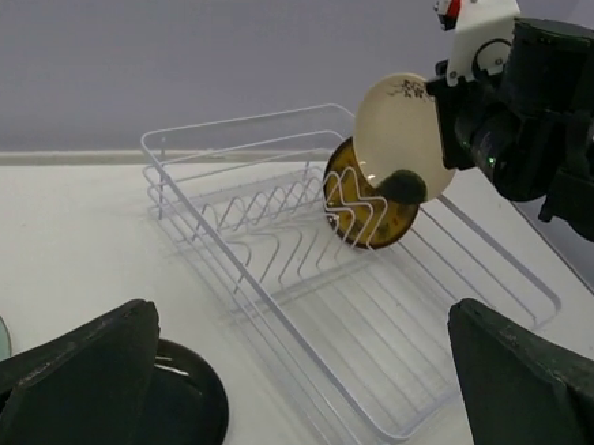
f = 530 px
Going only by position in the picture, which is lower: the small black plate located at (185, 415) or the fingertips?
the small black plate located at (185, 415)
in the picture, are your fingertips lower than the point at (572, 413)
no
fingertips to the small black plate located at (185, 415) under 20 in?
yes
